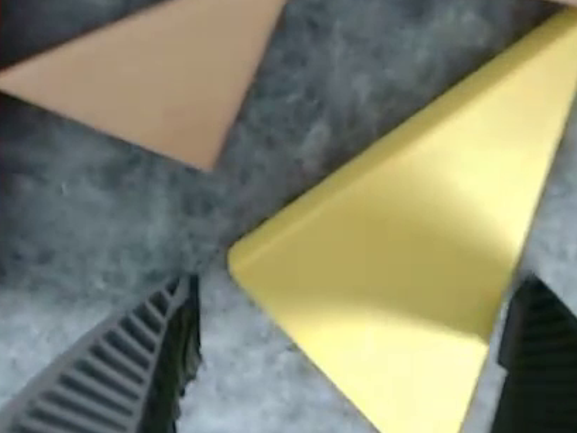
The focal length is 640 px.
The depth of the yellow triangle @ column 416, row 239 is 117 mm.
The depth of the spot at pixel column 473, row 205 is 115 mm.
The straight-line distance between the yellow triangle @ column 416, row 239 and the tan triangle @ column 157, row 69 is 55 mm.
